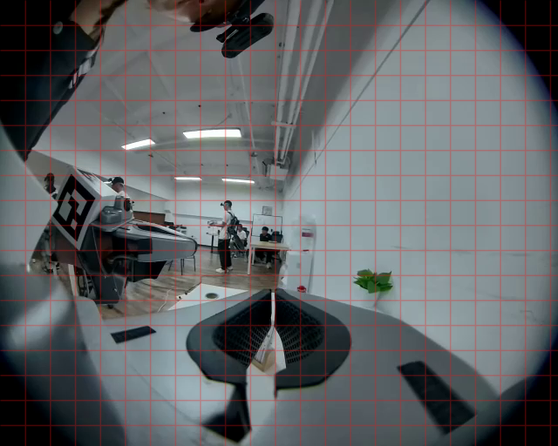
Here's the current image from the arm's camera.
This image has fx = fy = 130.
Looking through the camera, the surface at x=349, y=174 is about 0.86 m away.
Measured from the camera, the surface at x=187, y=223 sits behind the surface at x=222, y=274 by 2.15 m.
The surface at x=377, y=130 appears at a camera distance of 0.54 m.
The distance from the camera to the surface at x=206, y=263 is 3.12 m.
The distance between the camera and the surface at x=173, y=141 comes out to 2.63 m.
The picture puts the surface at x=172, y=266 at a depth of 2.45 m.
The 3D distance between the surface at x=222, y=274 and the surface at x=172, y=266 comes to 1.26 m.
